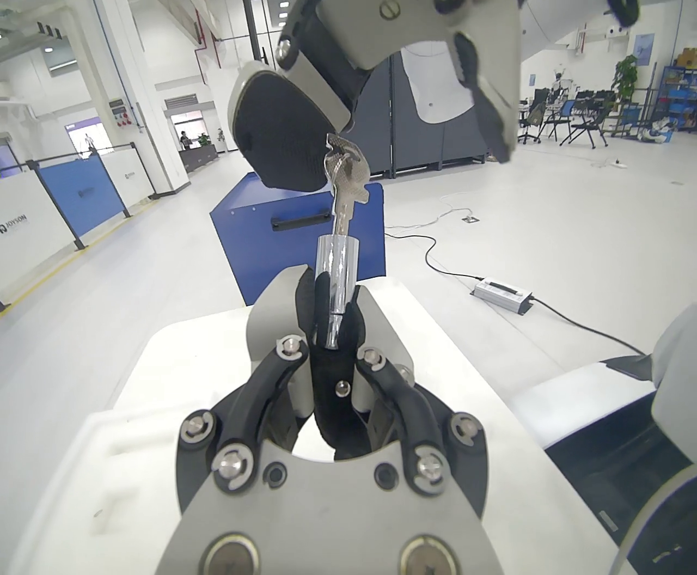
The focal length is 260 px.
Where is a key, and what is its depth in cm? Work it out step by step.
Location: (347, 168)
Endpoints: (331, 185), (369, 180)
Size in pixels = √((369 - 331)² + (185 - 180)²) = 38 px
True size ≈ 1.9 cm
Depth = focal length · true size / size in pixels = 260 · 1.9 / 38 = 13.0 cm
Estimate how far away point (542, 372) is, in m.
1.032
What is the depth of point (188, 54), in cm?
545.2
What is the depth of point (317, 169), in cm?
13.8
